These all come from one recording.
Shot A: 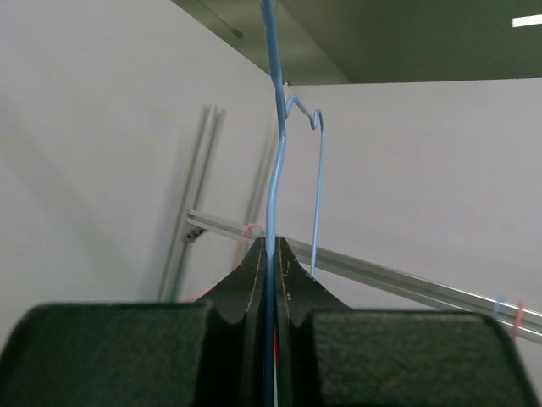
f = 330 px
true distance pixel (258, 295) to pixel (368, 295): 74 centimetres
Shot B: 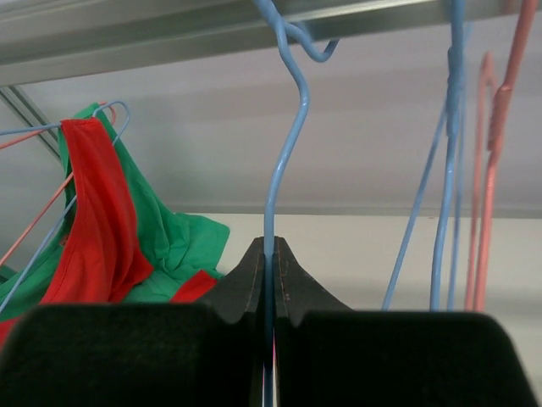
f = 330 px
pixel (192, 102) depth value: 56 centimetres
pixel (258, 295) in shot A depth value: 9 centimetres
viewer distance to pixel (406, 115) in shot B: 51 centimetres
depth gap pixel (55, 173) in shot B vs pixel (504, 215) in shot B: 9 centimetres
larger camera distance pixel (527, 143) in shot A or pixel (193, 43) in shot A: pixel (193, 43) in shot A
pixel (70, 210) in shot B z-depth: 40 centimetres
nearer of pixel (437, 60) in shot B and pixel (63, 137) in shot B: pixel (63, 137) in shot B
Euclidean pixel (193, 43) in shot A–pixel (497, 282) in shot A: 84 centimetres
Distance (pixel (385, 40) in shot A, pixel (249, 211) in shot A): 254 centimetres
